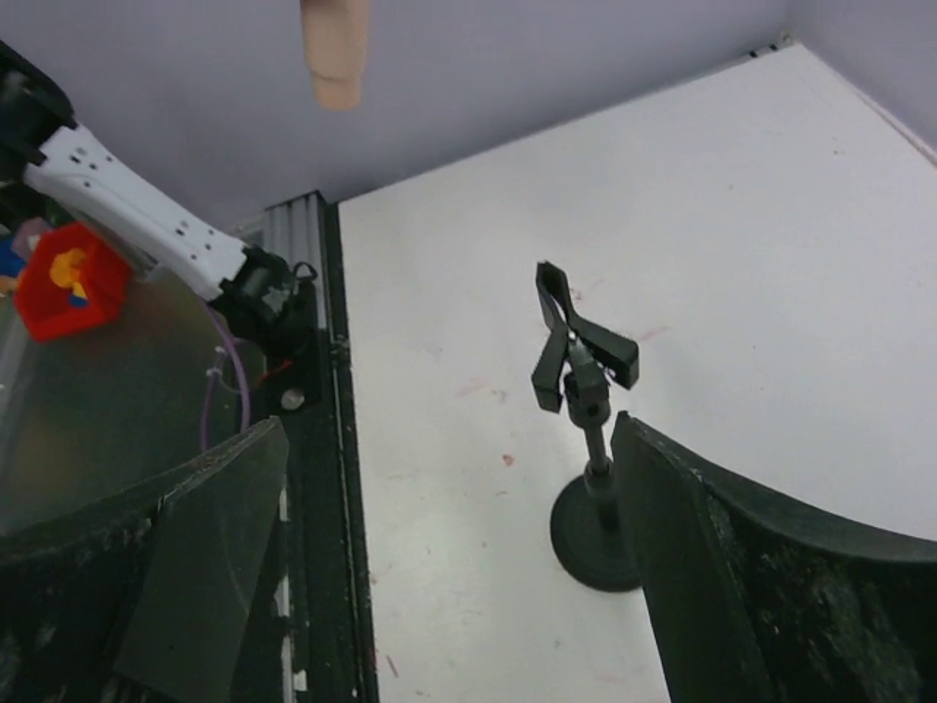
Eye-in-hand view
### Where does the stand seen at x=590, y=538 sit laterally compared with the fingertips?
Right 11.2cm

### Does the peach plastic microphone seen at x=333, y=22 lie closer than 9cm to the tips of the claw?
Nope

### How far forward must the end effector still travel before its fingertips draw level with the stand seen at x=590, y=538?
Roughly 12.1cm

